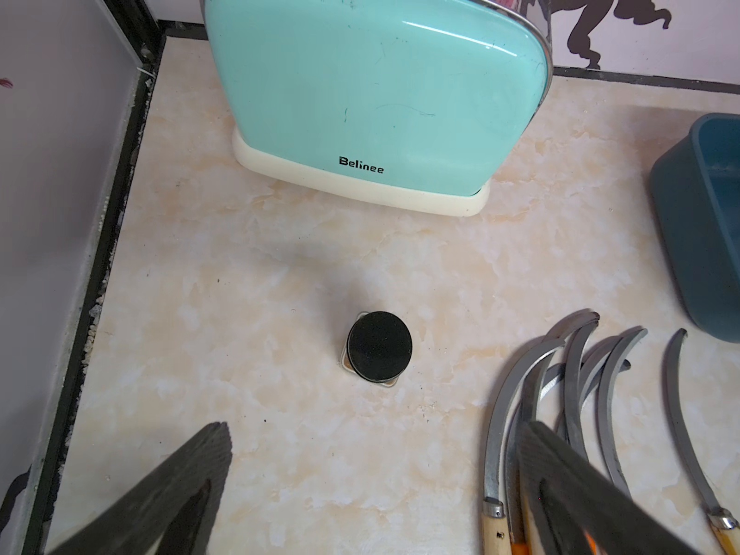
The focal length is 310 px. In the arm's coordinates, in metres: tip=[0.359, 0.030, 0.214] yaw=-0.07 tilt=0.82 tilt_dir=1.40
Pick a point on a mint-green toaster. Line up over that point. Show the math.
Mint-green toaster: pixel (384, 97)
Spot straight below the gripper: (349, 404)
Error right in the picture ~ 0.016 m
Error up in the picture ~ 0.192 m
Picture right, in the arm's axes = (cos(yaw), sin(yaw)) = (cos(-0.07), sin(-0.07)) = (0.998, -0.070)
Picture up, in the arm's axes = (-sin(yaw), cos(yaw)) = (0.070, 0.998)
Move = error right * picture right + error up * picture up = 0.016 * (0.998, -0.070) + 0.192 * (0.070, 0.998) = (0.029, 0.190) m
Goal = tip + move = (0.359, 0.030) + (0.029, 0.190) = (0.388, 0.220) m
Length of the move = sqrt(0.029**2 + 0.190**2) = 0.192 m
Lined up before moving (within 0.02 m)? 0.192 >= 0.02, so no
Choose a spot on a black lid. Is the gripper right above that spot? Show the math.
Black lid: pixel (378, 343)
Spot straight below the gripper: (349, 404)
Error right in the picture ~ 0.014 m
Error up in the picture ~ 0.039 m
Picture right, in the arm's axes = (cos(yaw), sin(yaw)) = (cos(-0.07), sin(-0.07)) = (0.998, -0.070)
Picture up, in the arm's axes = (-sin(yaw), cos(yaw)) = (0.070, 0.998)
Move = error right * picture right + error up * picture up = 0.014 * (0.998, -0.070) + 0.039 * (0.070, 0.998) = (0.017, 0.038) m
Goal = tip + move = (0.359, 0.030) + (0.017, 0.038) = (0.376, 0.068) m
Length of the move = sqrt(0.017**2 + 0.038**2) = 0.042 m
Lined up (within 0.02 m)? 0.042 >= 0.02, so no
